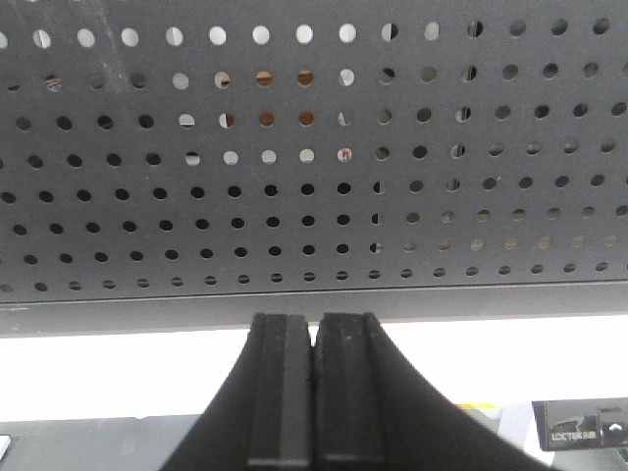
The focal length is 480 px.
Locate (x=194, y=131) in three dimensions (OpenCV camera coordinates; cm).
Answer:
(-4.8, -3.6, 19.9)

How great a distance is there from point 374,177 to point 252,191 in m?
0.054

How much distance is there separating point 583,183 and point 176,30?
184mm

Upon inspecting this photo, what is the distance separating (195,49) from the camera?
7.28 inches

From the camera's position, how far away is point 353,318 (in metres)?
0.106

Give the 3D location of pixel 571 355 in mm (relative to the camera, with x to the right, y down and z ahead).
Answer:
(129, 68, 245)

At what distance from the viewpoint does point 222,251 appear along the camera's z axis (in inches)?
8.99

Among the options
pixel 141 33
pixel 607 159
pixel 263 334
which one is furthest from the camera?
pixel 607 159

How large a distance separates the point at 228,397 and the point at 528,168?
0.179m

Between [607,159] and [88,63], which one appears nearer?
[88,63]

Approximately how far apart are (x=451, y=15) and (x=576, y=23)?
0.159 ft

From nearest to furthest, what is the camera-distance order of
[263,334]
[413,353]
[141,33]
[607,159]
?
1. [263,334]
2. [141,33]
3. [607,159]
4. [413,353]

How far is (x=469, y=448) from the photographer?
63 millimetres

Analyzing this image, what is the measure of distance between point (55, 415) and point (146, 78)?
0.550 ft

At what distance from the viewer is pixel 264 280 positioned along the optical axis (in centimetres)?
23.7

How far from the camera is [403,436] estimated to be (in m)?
0.067

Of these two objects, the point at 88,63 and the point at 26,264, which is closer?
the point at 88,63

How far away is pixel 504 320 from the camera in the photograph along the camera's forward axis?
248 millimetres

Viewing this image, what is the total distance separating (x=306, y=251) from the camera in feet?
0.758

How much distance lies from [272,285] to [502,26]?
14.9 cm

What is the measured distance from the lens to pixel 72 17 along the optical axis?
0.179 metres

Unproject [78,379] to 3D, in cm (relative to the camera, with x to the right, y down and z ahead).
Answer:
(-11.2, 7.7, 23.5)

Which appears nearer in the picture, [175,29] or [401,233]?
[175,29]
